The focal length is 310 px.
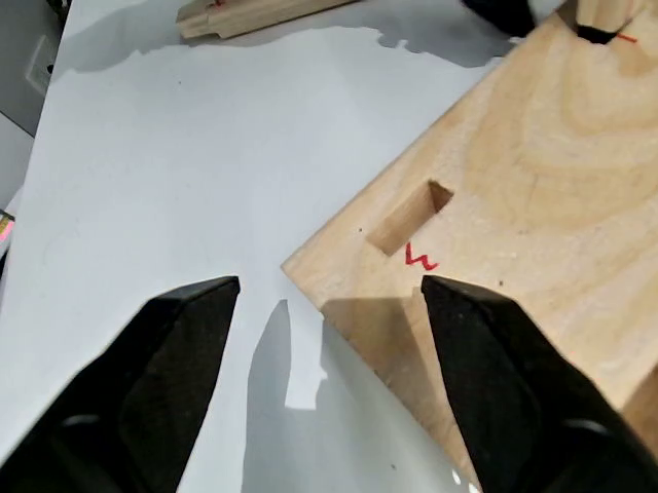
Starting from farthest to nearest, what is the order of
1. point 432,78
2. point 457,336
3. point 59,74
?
point 59,74
point 432,78
point 457,336

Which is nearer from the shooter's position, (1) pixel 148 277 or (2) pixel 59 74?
(1) pixel 148 277

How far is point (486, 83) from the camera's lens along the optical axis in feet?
0.46

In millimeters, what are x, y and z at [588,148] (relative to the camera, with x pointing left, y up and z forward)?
(-99, 44, 119)

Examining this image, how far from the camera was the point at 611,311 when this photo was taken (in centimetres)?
9.5

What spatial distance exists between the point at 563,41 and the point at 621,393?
15.1cm

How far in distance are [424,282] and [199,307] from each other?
0.07 m

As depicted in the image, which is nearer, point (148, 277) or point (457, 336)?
point (457, 336)

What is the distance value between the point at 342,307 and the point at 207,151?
14.6 cm

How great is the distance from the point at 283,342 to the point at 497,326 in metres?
0.09

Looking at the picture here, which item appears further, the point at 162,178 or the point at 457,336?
the point at 162,178

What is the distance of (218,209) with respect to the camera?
177 mm

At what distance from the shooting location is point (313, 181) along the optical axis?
0.17 meters

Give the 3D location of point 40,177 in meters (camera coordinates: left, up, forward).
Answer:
(0.209, 0.063, 0.225)

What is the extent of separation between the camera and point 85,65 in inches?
11.07

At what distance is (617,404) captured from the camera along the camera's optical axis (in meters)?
0.09

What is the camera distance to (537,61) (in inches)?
5.53

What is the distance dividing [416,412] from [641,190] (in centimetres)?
10.9

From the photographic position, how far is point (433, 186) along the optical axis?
0.13 m

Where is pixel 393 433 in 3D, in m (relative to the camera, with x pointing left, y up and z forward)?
(-0.024, -0.062, 0.115)

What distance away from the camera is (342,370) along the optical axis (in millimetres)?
128

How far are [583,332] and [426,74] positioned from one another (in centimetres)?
16.1

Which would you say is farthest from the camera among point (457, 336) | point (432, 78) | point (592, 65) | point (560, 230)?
point (432, 78)
